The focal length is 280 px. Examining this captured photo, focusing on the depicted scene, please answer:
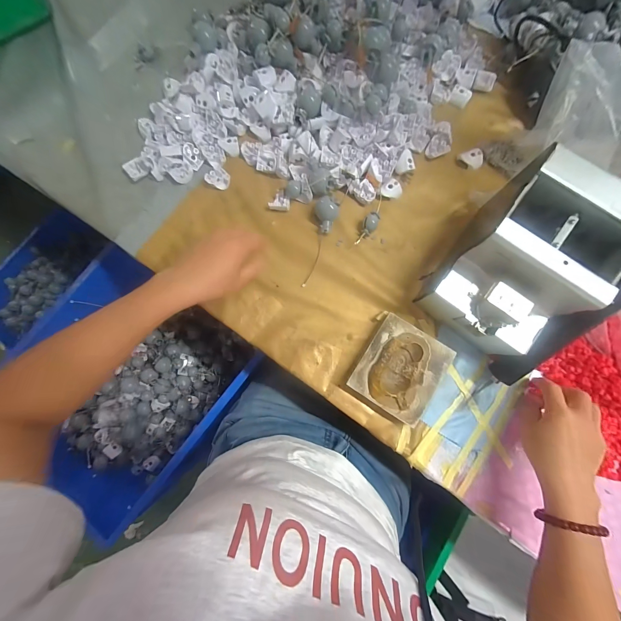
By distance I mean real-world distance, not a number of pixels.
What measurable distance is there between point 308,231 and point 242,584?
1.273ft

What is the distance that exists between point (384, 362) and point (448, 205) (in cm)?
26.9

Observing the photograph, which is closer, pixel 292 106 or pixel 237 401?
pixel 292 106

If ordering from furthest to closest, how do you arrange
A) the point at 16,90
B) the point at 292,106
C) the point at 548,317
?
1. the point at 16,90
2. the point at 292,106
3. the point at 548,317

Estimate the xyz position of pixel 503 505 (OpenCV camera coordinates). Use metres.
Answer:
(0.256, 0.259, 0.367)

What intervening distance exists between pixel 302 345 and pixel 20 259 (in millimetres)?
1223

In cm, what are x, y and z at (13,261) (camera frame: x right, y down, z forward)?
(-106.9, -17.6, 99.8)

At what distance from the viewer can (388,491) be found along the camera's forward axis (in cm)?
43.9

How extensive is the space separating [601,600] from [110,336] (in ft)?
1.728

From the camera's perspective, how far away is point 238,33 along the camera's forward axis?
1.505 ft

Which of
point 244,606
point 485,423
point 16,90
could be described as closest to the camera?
point 244,606

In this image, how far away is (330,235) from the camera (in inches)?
16.63

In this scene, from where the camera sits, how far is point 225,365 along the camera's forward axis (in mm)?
692

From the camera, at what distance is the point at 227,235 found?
31.5cm

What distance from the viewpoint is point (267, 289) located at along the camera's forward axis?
413 millimetres

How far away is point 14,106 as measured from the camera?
1.628 feet

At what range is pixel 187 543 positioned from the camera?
0.176m

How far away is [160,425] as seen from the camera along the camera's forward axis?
649 mm

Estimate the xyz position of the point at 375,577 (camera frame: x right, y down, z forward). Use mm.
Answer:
(48, 199, 206)

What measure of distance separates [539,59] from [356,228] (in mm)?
400

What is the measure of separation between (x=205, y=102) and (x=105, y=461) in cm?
76.2

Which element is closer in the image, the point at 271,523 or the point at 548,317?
the point at 271,523
